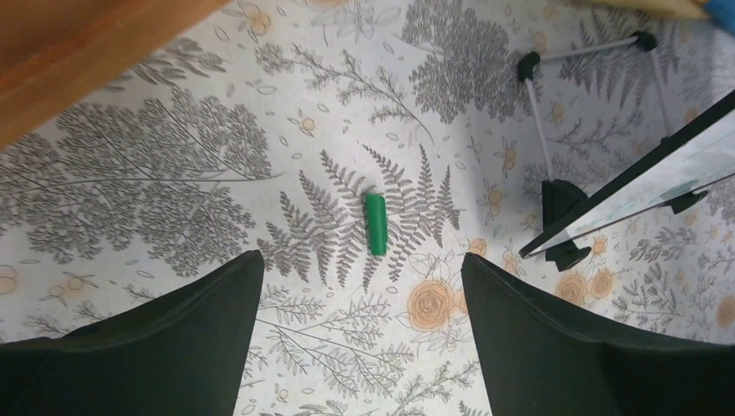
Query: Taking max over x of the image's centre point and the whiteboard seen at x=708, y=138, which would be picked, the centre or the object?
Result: The object.
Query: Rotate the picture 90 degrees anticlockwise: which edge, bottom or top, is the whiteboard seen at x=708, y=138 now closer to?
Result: Top.
